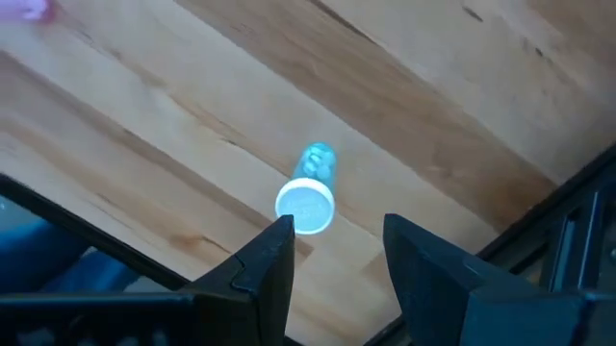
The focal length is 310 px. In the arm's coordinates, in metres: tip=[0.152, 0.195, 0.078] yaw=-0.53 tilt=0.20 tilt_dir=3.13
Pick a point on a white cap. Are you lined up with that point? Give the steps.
White cap: pixel (304, 200)
Going straight down, the gripper lands at: (358, 140)
Error right in the image ≈ -0.020 m
Error up in the image ≈ -0.006 m
Image right, in the arm's axes = (cos(yaw), sin(yaw)) = (cos(-0.53), sin(-0.53)) = (0.863, -0.506)
Image up, in the arm's axes = (-sin(yaw), cos(yaw)) = (0.506, 0.863)
Move = error right × image right + error up × image up = -0.020 × (0.863, -0.506) + (-0.006) × (0.506, 0.863) = (-0.020, 0.005) m
Goal = tip + move = (0.152, 0.195) + (-0.020, 0.005) = (0.132, 0.200) m
Length of the move = √((-0.020)² + 0.005²) = 0.021 m
Lined up (within 0.02 m)? 0.021 ≥ 0.02, so no
